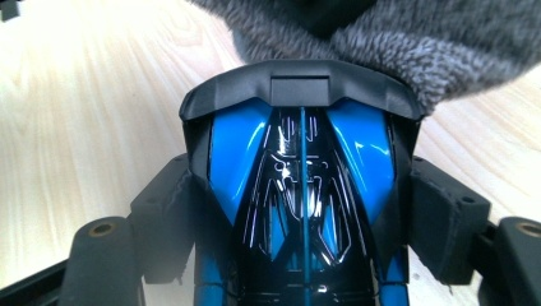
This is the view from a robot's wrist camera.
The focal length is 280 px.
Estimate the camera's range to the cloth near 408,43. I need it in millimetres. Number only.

87

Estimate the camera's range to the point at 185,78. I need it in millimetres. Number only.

262

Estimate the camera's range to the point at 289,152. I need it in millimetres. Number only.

79

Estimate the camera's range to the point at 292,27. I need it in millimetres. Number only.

101

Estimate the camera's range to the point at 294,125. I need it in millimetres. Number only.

80

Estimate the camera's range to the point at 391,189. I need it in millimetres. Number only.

73

